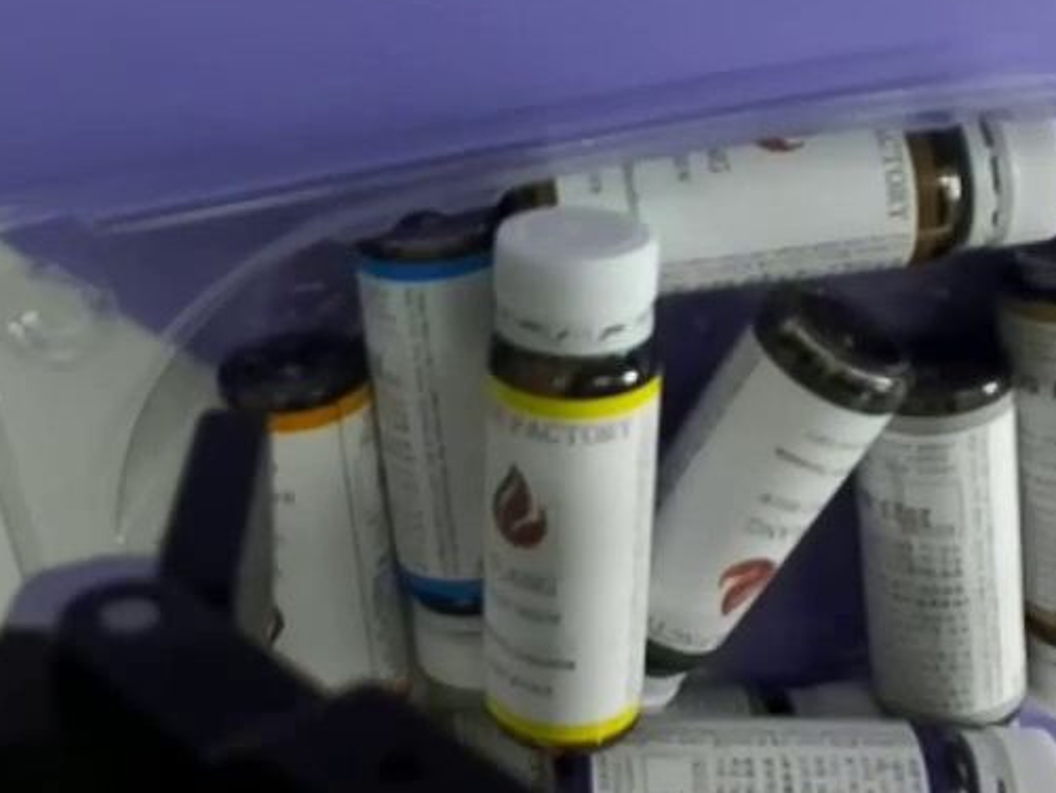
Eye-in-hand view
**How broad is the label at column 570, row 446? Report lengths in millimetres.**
22 mm.

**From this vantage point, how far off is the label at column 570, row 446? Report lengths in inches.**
8.0 in.

